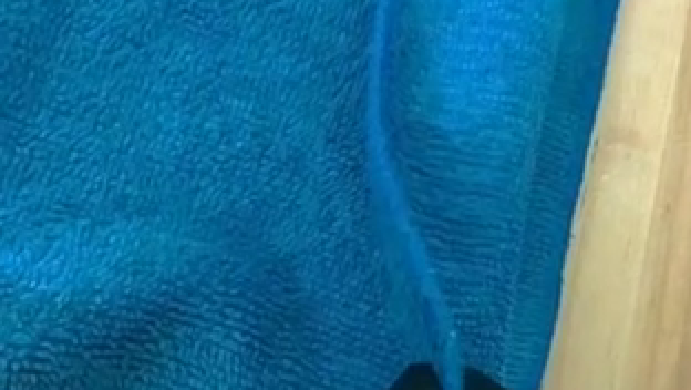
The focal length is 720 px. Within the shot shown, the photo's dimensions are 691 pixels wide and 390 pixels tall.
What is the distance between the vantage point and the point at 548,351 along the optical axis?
138 millimetres

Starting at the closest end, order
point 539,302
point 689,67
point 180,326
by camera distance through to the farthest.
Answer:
point 180,326, point 539,302, point 689,67

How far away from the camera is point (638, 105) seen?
15.7 cm

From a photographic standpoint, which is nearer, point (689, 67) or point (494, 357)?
point (494, 357)

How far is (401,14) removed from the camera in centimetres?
13.9

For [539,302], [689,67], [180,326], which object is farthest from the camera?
[689,67]

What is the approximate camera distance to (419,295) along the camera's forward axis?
0.12 meters

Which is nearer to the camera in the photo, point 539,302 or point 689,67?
point 539,302

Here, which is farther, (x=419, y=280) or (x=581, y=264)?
(x=581, y=264)

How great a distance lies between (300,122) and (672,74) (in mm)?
88

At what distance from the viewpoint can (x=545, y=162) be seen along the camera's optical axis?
0.14m

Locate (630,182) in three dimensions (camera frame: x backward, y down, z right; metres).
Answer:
(-0.155, -0.003, 0.062)

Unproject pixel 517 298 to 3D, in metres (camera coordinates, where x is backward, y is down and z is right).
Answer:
(-0.132, 0.019, 0.032)

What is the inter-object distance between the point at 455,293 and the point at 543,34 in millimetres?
54

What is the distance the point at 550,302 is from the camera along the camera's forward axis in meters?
0.14

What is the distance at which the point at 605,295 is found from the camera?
15.1 centimetres

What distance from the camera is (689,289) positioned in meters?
0.16

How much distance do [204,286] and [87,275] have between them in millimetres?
18

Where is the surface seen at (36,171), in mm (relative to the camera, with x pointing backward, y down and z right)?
(-118, -3, -49)

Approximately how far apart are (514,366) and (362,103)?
2.24 inches

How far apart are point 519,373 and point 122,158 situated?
0.08m

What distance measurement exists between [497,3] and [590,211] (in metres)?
0.05

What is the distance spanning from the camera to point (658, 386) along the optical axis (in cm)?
15.2
